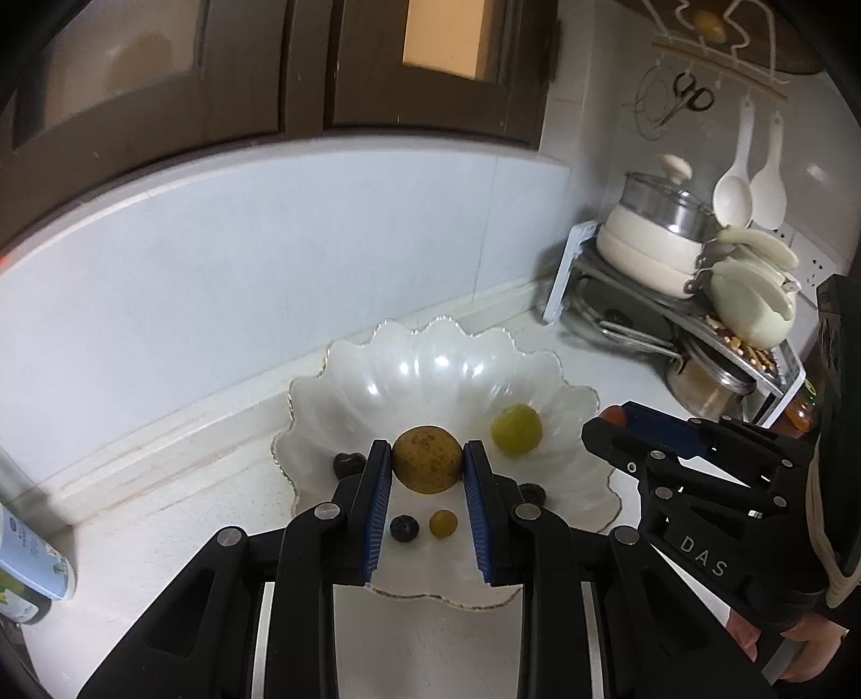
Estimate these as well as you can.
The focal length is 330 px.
the depth move for the brown round fruit near [425, 455] to reach the yellow fruit near [518, 430], relative to the camera, is farther
The brown round fruit near [425, 455] reaches the scalloped white bowl near [452, 379] after moving, by the camera's directions, 2.8 cm right, 1.5 cm up and 24.4 cm forward.
